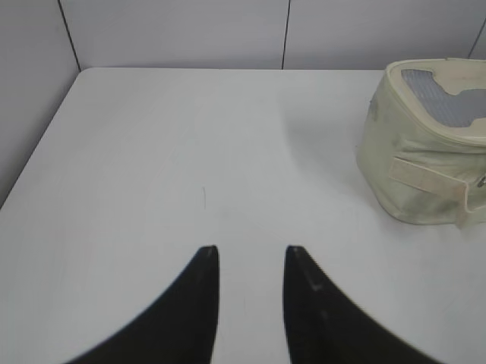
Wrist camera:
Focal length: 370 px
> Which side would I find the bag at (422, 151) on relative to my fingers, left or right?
right
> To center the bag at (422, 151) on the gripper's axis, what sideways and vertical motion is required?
right 17.4 cm, down 4.1 cm
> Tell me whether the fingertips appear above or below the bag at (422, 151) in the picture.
below
